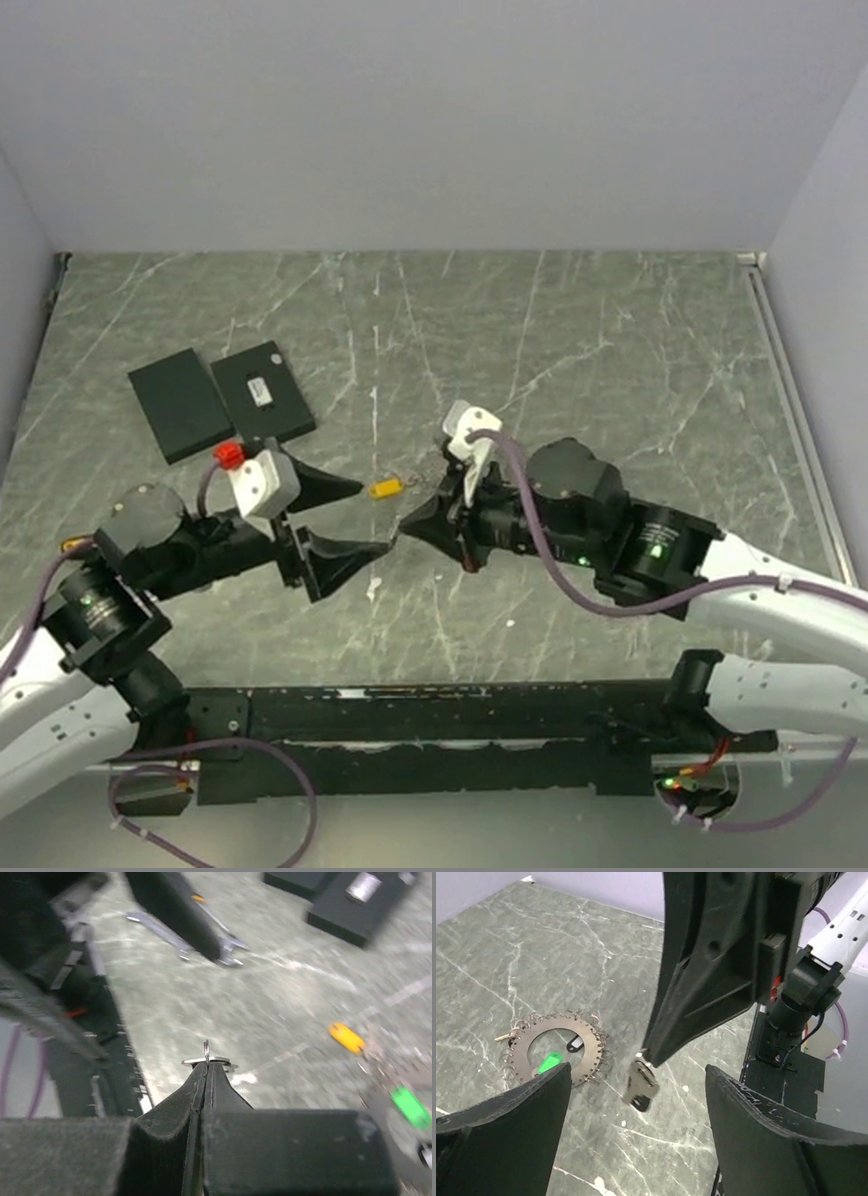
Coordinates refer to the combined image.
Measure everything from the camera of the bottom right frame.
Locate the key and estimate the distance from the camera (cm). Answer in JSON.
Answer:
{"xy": [641, 1087], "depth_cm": 19.4}

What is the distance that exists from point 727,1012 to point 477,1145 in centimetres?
15.8

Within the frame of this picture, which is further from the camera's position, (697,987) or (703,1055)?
(703,1055)

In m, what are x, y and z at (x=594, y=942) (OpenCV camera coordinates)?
(-0.129, -0.204, 0.648)

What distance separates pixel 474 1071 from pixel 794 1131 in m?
0.460

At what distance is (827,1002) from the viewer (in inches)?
16.43

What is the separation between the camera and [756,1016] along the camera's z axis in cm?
55.0

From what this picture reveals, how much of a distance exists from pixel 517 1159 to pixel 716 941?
126 mm

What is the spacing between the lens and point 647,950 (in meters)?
0.650

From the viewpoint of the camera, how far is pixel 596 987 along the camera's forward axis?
0.558 m

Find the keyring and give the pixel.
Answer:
(520, 1054)

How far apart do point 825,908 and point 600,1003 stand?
1.731 ft

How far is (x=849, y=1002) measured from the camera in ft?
1.964

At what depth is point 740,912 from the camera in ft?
0.436

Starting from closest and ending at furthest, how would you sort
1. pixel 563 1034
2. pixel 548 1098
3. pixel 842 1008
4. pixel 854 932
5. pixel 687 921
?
pixel 548 1098 < pixel 687 921 < pixel 854 932 < pixel 563 1034 < pixel 842 1008

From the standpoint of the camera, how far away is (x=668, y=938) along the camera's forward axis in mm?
166

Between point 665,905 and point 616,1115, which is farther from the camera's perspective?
point 616,1115

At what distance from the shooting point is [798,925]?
0.503 feet

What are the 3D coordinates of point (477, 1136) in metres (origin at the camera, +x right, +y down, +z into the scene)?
(-0.042, 0.024, 0.068)
